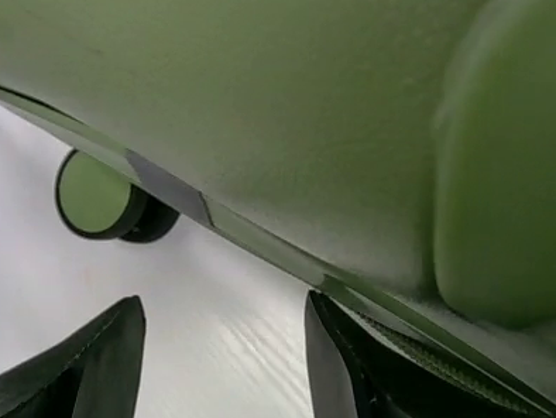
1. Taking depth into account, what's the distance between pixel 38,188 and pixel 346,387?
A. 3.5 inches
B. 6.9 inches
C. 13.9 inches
C
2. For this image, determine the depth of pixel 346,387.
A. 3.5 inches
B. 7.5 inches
A
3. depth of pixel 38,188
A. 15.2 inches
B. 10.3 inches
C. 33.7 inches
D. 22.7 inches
A
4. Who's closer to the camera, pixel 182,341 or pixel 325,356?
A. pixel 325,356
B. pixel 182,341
A
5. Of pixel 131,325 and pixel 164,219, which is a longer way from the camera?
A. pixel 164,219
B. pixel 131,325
A
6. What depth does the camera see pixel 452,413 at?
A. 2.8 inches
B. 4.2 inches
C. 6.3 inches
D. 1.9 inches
A
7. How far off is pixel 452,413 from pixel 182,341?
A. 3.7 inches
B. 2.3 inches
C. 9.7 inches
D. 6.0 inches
C
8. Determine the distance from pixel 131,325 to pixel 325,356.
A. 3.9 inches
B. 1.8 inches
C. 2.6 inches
B
